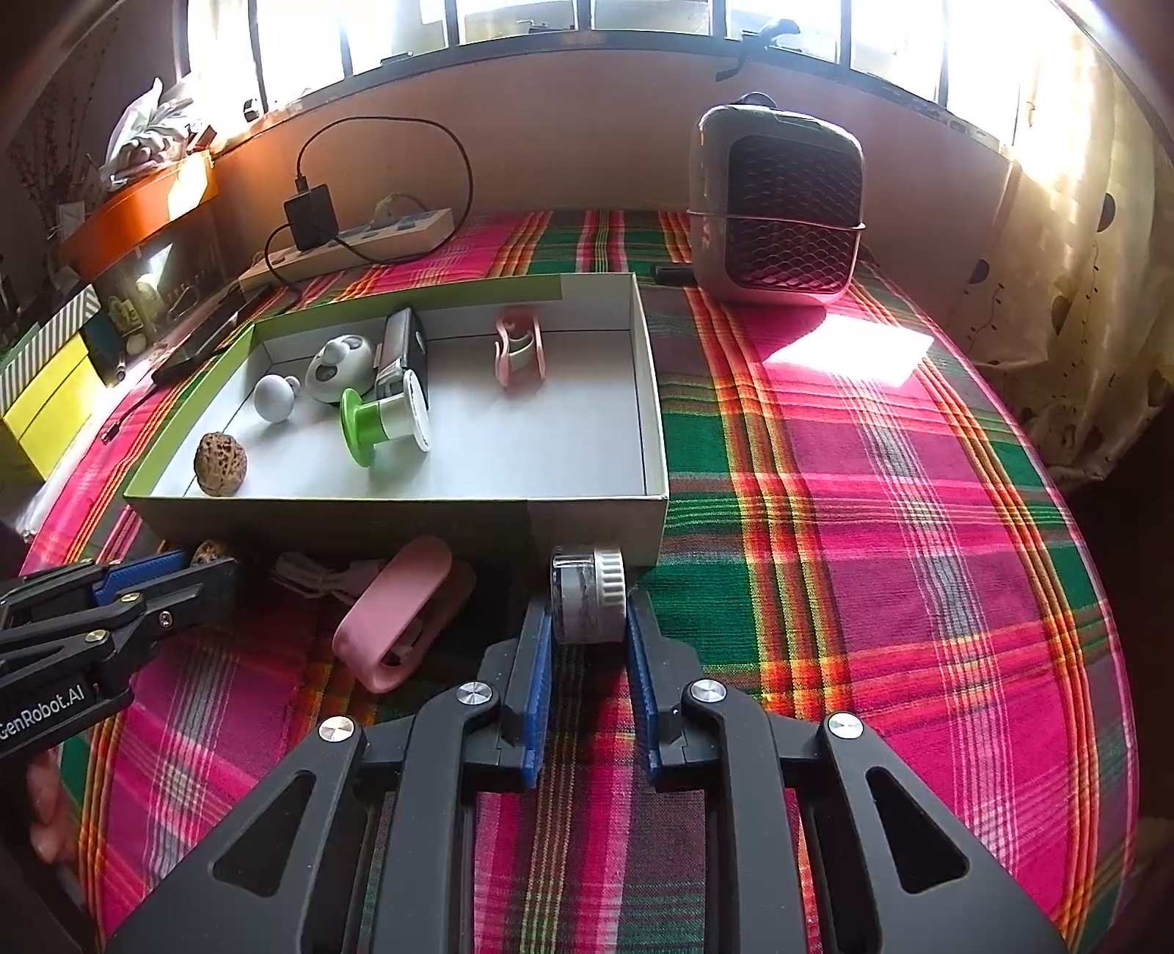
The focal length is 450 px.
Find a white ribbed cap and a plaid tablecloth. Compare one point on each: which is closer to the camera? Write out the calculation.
White ribbed cap: pixel (609, 591), depth ≈ 11.0 cm
Plaid tablecloth: pixel (881, 514), depth ≈ 15.0 cm
Comparison: 11.0 < 15.0
Answer: white ribbed cap
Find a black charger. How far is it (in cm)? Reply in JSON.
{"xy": [312, 213], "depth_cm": 33.5}
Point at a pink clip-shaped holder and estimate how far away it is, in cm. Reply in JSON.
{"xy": [400, 610], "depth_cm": 11.1}
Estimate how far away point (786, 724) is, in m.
0.07
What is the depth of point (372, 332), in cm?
23.0
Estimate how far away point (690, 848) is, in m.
0.09
